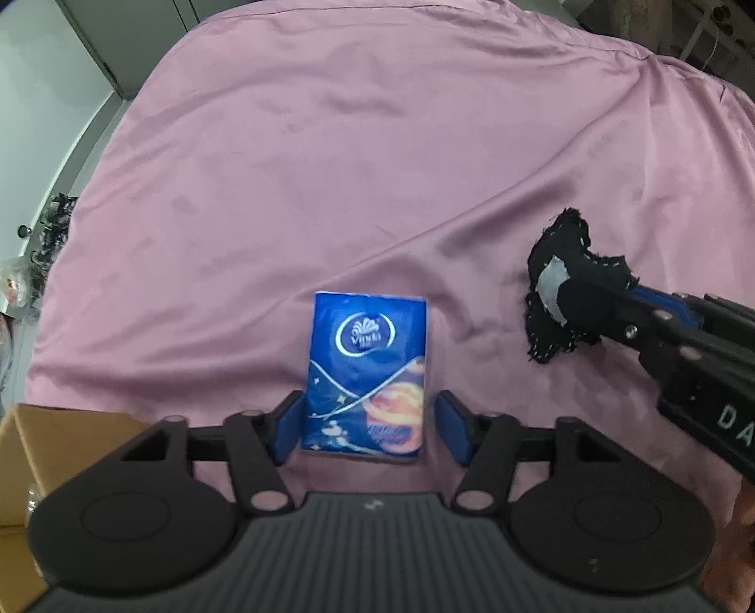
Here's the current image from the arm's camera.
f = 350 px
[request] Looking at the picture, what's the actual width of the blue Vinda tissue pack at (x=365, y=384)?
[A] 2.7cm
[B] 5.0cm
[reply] B
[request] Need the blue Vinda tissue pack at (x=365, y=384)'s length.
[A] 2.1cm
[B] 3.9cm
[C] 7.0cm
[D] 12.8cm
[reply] C
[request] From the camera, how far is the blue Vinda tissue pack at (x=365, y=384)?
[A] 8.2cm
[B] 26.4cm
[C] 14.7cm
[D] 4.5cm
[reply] C
